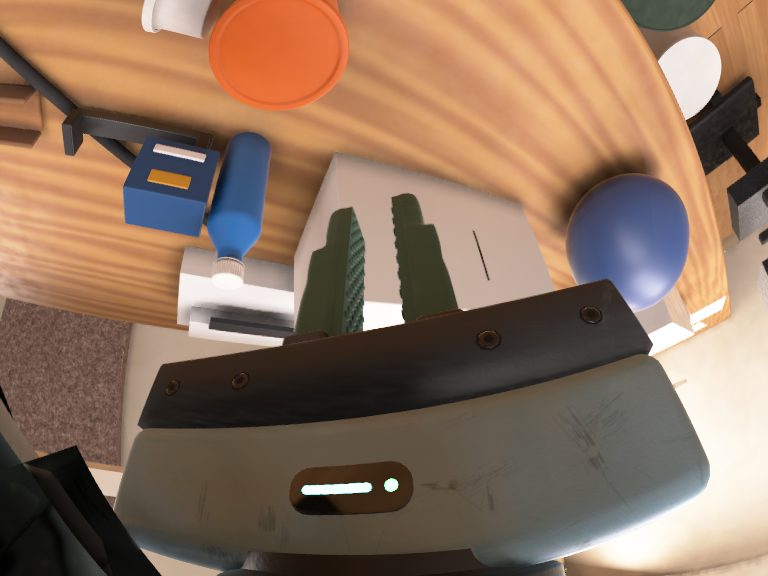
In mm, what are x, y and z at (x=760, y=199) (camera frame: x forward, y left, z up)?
(914, -1832, 431)

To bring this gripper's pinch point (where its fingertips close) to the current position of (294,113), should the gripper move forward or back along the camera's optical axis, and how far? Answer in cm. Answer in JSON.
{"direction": "forward", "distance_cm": 21.8}

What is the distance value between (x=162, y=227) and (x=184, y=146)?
0.091m

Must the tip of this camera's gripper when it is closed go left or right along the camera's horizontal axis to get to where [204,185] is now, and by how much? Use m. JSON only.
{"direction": "left", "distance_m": 0.178}

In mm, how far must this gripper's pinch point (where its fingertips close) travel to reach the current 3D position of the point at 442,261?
57

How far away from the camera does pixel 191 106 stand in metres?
0.325

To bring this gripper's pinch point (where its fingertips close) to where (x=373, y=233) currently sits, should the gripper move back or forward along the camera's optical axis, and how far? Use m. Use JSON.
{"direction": "forward", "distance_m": 0.235}

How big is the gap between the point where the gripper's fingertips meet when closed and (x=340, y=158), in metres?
0.314

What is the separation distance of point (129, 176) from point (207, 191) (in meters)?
0.085

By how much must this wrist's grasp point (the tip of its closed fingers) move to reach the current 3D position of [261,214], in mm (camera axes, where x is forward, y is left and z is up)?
(197, 128, 49)

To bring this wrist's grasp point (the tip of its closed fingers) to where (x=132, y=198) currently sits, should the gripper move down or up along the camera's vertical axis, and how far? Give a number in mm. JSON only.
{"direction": "up", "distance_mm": 58}

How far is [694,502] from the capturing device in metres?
2.143

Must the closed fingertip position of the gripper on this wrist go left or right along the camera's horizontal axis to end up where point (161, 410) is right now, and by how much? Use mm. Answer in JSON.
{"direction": "left", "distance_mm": 48}

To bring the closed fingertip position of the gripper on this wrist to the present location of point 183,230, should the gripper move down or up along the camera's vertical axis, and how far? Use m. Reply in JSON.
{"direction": "up", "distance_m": 0.032}

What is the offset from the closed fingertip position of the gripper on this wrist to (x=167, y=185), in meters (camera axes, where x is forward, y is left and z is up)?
(0.132, 0.208, 0.070)

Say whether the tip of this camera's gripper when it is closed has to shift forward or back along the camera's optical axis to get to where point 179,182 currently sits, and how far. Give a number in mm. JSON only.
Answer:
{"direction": "forward", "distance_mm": 140}

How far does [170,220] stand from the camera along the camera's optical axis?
30.8cm

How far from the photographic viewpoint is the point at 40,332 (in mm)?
1547

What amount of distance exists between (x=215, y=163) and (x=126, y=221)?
0.384 ft

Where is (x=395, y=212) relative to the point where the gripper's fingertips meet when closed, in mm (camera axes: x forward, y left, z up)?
(-19, -7, -1)
